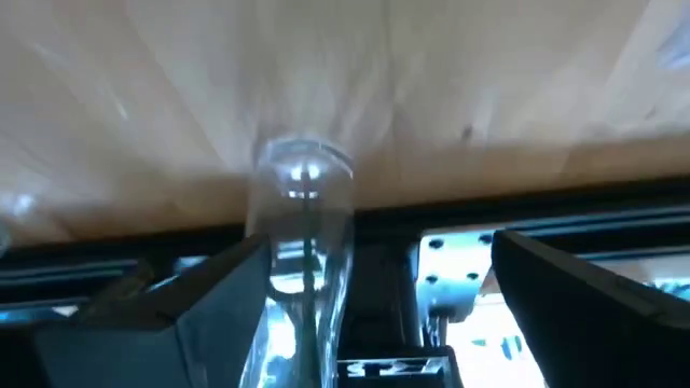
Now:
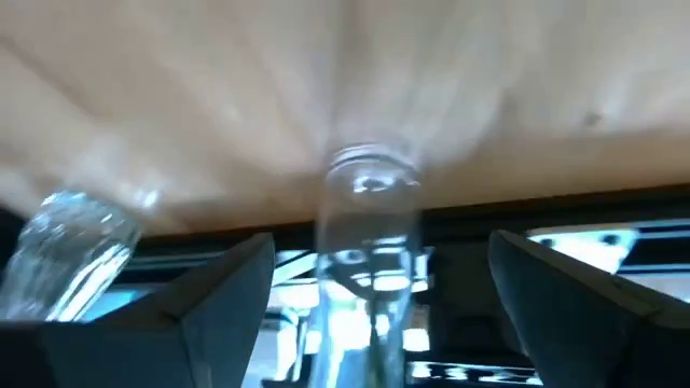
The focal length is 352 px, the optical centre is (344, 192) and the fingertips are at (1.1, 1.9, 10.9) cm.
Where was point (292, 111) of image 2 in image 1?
[192, 110]
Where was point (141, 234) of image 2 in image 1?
[8, 244]
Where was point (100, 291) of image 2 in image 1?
out of view
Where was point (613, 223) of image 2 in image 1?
[489, 225]
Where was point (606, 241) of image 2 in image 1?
[482, 241]
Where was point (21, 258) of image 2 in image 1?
out of view
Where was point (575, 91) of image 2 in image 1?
[451, 105]
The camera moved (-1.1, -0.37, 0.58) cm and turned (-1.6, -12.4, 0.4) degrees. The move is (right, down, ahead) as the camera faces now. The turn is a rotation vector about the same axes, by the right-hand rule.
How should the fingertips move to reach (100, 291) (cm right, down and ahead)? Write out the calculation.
Match in image 1: out of view, so can't triangulate
Depth by eye ≈ 24.9 cm
Right of the camera ≈ -17.5 cm
Down from the camera ≈ 7.1 cm
Offset = (right, down, depth) - fingertips = (-17.5, 7.1, 24.9) - (1.1, 1.9, 10.9) = (-18.6, 5.2, 14.0) cm
Between the fingers? no
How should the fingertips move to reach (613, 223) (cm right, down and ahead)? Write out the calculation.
Match in image 1: (489, 225)
Lens distortion: small, but the shift is too small to rely on once the turn is undone
Depth by eye ≈ 18.8 cm
Right of the camera ≈ 14.6 cm
Down from the camera ≈ 1.7 cm
Offset = (right, down, depth) - fingertips = (14.6, 1.7, 18.8) - (1.1, 1.9, 10.9) = (13.5, -0.2, 7.9) cm
Between the fingers? no
